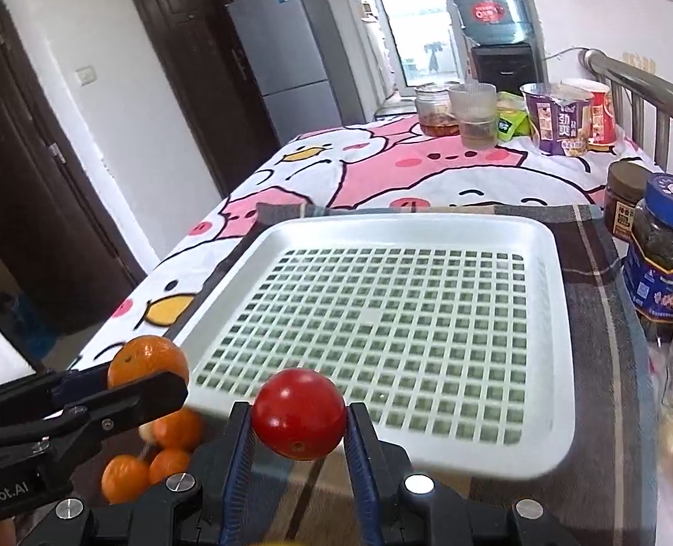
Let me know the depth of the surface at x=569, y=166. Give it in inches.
The surface at x=569, y=166 sits 19.1 inches from the camera.
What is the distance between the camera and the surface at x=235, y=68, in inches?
From the lens, the surface at x=235, y=68 is about 87.9 inches away.
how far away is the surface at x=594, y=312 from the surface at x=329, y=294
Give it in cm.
As the crow flies, the surface at x=329, y=294 to the surface at x=594, y=312 is 24.8 centimeters.
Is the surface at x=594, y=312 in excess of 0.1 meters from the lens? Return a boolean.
true
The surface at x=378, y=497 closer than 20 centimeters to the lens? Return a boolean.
true
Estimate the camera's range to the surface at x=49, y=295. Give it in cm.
Along the camera's viewing axis, the surface at x=49, y=295 is 178.9 centimeters out.
